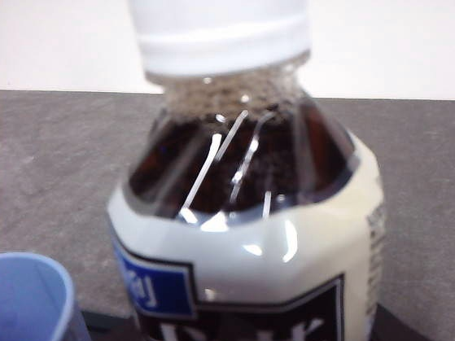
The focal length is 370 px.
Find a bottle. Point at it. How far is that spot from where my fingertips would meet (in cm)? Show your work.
Where the fingertips would meet: at (263, 282), depth ≈ 12.3 cm
Bottle: at (247, 212), depth ≈ 6.3 cm
Ahead = object depth - fingertip depth = 6.3 - 12.3 = -6.0 cm
Right of the fingertips ≈ -0.3 cm
Down from the fingertips ≈ -2.7 cm
Total distance = √(ahead² + right² + down²) = √((-6.0)² + (-0.3)² + (-2.7)²) = 6.6 cm
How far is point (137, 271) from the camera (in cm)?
6.4
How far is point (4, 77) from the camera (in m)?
0.649
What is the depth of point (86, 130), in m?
0.515
